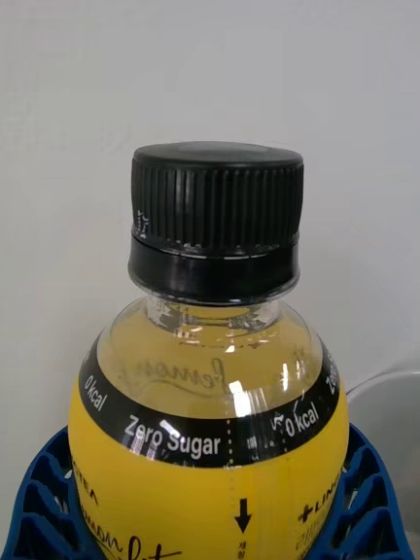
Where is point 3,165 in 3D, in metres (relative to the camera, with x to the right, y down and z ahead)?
(-0.094, -0.052, 0.172)

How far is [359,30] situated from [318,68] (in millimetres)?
35

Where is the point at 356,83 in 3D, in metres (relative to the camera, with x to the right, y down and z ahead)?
(0.088, -0.119, 0.229)

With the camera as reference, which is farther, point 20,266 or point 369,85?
point 369,85

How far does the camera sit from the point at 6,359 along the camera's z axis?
0.618 ft

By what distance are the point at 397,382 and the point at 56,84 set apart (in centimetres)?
34.8

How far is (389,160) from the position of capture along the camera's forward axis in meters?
0.252

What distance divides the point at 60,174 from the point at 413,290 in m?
0.277

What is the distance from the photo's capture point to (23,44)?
6.50 inches

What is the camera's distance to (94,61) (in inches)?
6.85

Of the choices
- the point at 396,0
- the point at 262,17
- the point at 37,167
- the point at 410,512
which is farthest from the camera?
the point at 410,512

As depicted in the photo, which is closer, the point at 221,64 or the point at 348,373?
the point at 221,64

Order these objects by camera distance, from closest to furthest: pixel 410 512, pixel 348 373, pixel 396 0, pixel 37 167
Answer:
1. pixel 37 167
2. pixel 396 0
3. pixel 348 373
4. pixel 410 512

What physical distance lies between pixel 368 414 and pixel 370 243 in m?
0.168

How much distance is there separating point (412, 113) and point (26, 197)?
0.795 feet

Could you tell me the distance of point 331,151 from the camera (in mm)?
232

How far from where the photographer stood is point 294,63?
211mm

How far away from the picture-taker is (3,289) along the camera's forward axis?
18.1 centimetres

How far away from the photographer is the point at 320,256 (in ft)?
0.837

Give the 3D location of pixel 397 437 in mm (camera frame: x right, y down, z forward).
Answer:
(184, 154, 372)

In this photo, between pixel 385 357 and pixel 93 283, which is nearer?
pixel 93 283

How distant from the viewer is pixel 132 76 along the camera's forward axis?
180 mm

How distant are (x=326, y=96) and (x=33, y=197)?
172 mm
